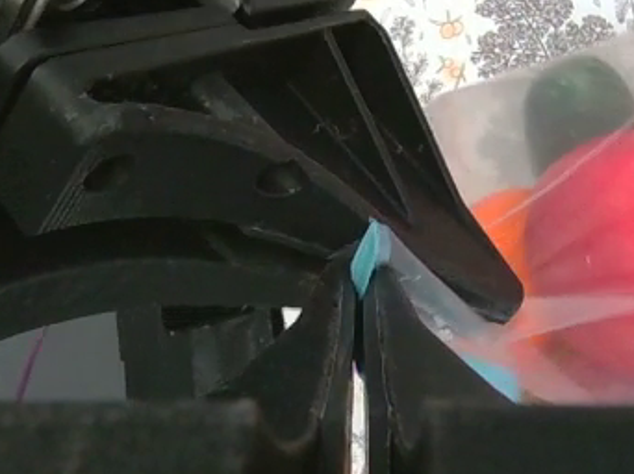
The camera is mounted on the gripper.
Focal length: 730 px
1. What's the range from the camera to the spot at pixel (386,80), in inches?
6.8 inches
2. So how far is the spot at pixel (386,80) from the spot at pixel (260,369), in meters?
0.100 meters
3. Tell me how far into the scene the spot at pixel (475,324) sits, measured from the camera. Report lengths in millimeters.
174 millimeters
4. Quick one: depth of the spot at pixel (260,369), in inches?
3.6 inches
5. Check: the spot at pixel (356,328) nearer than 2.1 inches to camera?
no
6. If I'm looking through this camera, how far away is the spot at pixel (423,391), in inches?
3.2 inches
